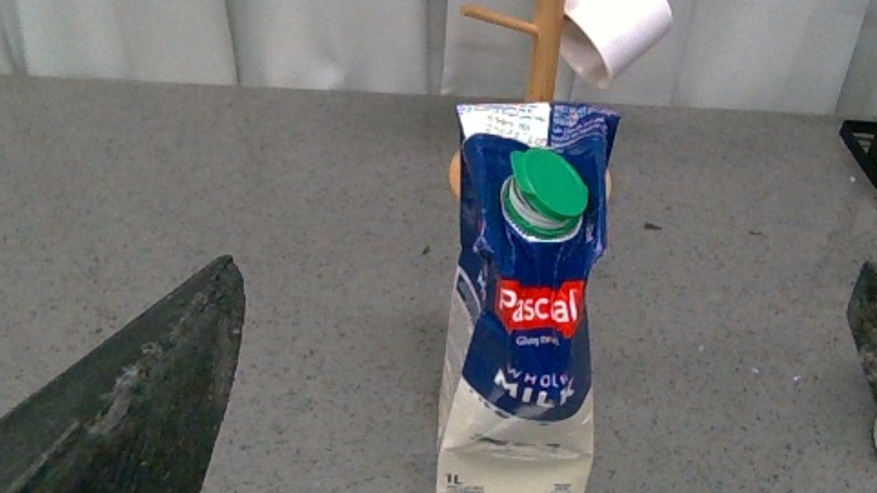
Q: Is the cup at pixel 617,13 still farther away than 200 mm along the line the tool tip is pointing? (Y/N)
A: Y
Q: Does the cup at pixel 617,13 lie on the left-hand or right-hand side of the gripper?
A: right
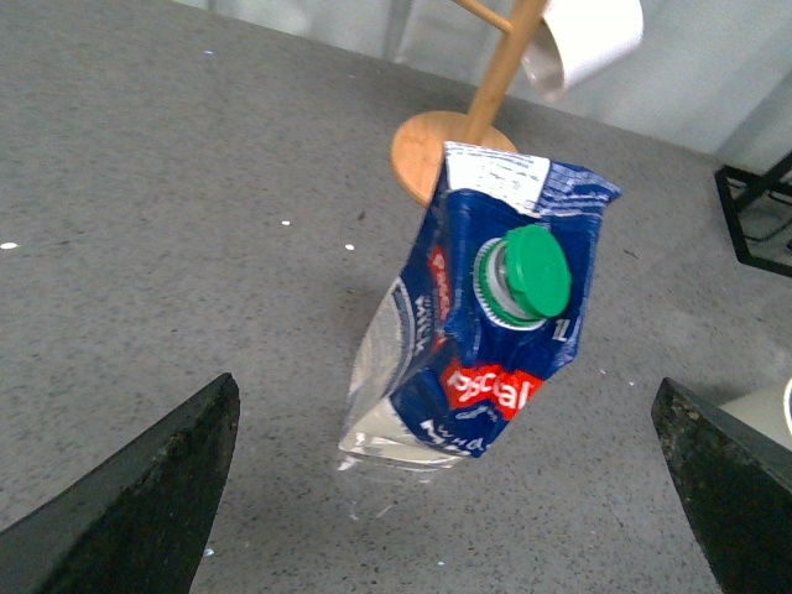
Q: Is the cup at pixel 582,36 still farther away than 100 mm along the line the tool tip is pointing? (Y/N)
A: Y
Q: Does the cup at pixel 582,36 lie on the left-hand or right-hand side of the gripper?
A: right
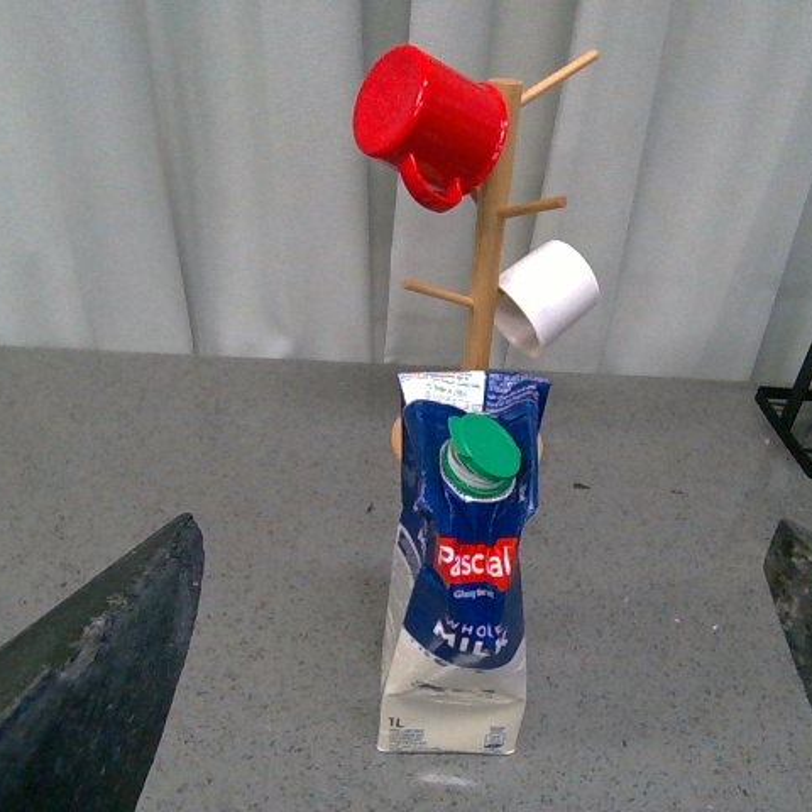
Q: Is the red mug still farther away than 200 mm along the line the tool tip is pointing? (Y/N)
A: Y
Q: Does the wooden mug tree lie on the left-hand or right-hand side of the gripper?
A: right
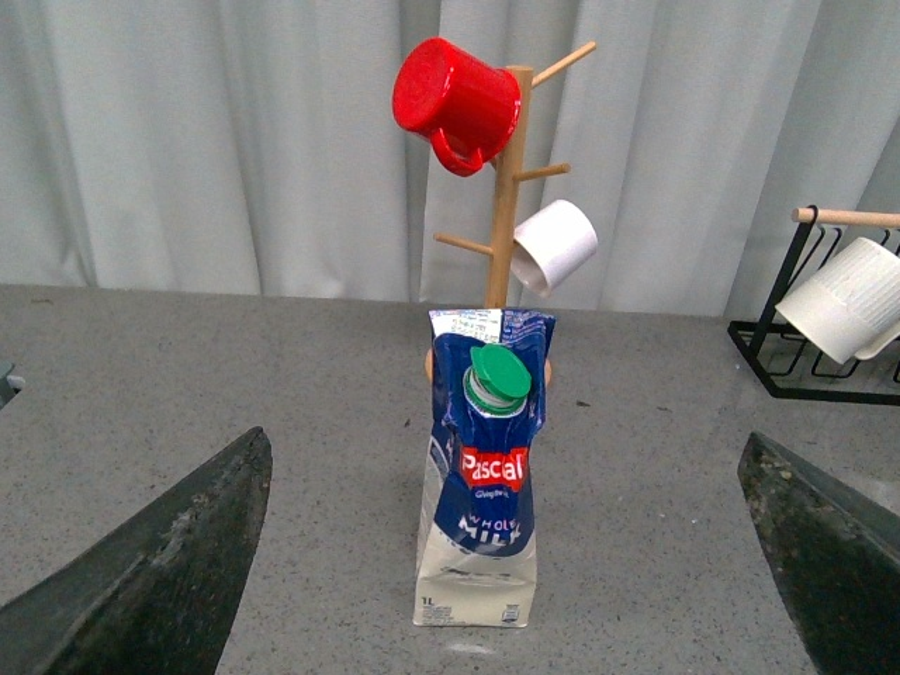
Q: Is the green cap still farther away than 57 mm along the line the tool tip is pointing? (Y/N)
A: Y
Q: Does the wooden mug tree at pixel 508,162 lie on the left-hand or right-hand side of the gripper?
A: right
